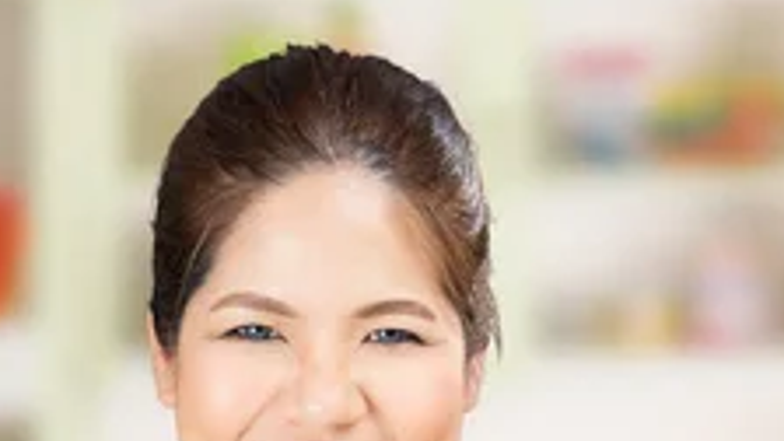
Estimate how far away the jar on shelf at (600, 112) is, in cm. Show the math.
Edges: (600, 46), (600, 165)
Physical span ≈ 15.4 cm
Apparent span = 165 − 46 = 119 px
Focal length ≈ 3050 px
Depth = focal length × physical span ÷ apparent span = 3050 × 15.4 ÷ 119 = 394.7 cm
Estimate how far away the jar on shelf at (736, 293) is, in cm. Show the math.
Edges: (728, 238), (728, 349)
Physical span ≈ 14.5 cm
Apparent span = 349 − 238 = 111 px
Depth = focal length × physical span ÷ apparent span = 3050 × 14.5 ÷ 111 = 398.4 cm
